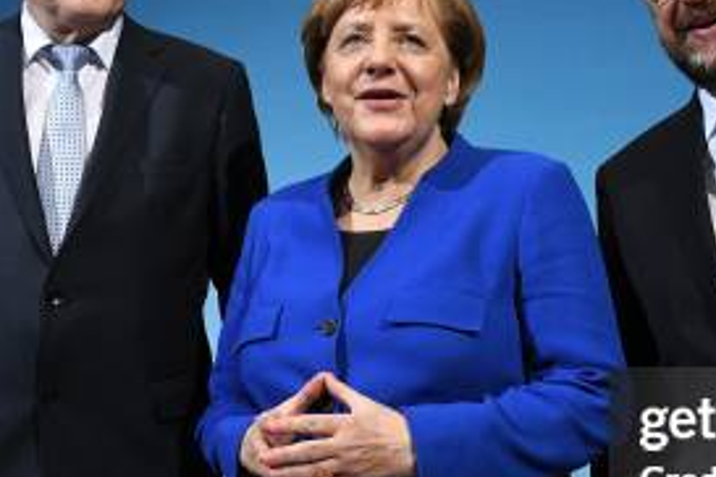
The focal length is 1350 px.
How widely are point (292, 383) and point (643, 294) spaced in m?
0.40

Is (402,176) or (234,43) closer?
(402,176)

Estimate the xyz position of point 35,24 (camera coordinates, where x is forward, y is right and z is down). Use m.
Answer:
(1.86, -0.43, -0.29)

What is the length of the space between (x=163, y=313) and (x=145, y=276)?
0.05 m

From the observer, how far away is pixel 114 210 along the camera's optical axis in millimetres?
1712

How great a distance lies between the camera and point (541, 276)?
4.50 ft

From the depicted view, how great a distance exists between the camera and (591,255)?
140cm

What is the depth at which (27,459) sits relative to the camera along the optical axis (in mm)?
1654

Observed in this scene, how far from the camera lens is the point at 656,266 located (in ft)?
4.78

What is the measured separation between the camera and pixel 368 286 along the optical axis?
1.38 m

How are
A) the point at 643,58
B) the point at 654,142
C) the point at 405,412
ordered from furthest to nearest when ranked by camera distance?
1. the point at 643,58
2. the point at 654,142
3. the point at 405,412

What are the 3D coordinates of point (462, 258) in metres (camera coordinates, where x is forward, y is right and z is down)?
(1.37, 0.11, 0.02)

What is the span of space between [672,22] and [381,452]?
62 cm

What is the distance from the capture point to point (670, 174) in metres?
1.50

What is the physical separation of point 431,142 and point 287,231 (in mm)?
191

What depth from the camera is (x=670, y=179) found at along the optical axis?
150cm

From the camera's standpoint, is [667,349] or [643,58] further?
[643,58]

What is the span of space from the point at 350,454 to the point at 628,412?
309mm

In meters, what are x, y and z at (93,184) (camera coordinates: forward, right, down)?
(1.71, -0.33, -0.07)

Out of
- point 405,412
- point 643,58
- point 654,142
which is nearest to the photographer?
point 405,412

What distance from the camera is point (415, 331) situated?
1340 millimetres

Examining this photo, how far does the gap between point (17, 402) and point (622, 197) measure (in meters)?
0.77

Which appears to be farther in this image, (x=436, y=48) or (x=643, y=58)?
(x=643, y=58)
